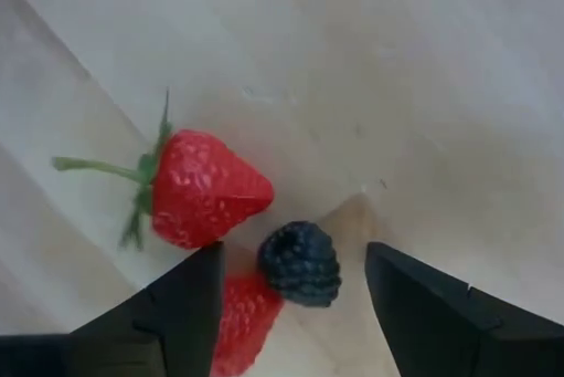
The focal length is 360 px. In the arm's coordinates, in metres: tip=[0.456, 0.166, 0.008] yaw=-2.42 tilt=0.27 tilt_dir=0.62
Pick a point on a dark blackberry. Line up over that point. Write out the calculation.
Dark blackberry: pixel (299, 263)
Going straight down, the gripper lands at: (306, 258)
Offset right in the picture ≈ -0.001 m
Offset up in the picture ≈ 0.001 m
Picture right, in the arm's axes = (cos(yaw), sin(yaw)) = (cos(-2.42), sin(-2.42)) = (-0.751, -0.661)
Picture up, in the arm's axes = (-sin(yaw), cos(yaw)) = (0.661, -0.751)
Move = offset right × picture right + offset up × picture up = -0.001 × (-0.751, -0.661) + 0.001 × (0.661, -0.751) = (0.001, 0.000) m
Target = tip + move = (0.456, 0.166) + (0.001, 0.000) = (0.457, 0.166) m
Length of the move = √(0.001² + 0.000²) = 0.001 m
Lined up to begin with (within 0.02 m)? 0.001 < 0.02, so yes
